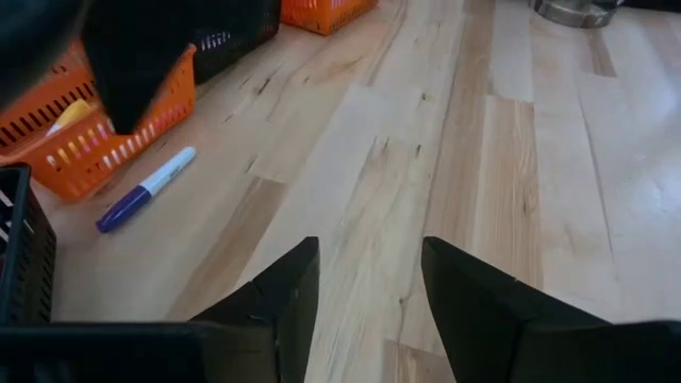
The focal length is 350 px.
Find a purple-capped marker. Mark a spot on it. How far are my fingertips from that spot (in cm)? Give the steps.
Where the fingertips would meet: at (374, 254), depth ≈ 11.0 cm
Purple-capped marker: at (150, 186), depth ≈ 24.0 cm
Ahead = object depth − fingertip depth = 24.0 − 11.0 = 13.0 cm
Right of the fingertips ≈ -14.4 cm
Down from the fingertips ≈ -2.5 cm
Total distance = √(ahead² + right² + down²) = √(13.0² + (-14.4)² + (-2.5)²) = 19.6 cm
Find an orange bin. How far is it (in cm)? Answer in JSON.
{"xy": [75, 157], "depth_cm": 22.0}
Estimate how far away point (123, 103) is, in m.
0.175
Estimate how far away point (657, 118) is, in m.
0.318
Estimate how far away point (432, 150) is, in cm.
28.3
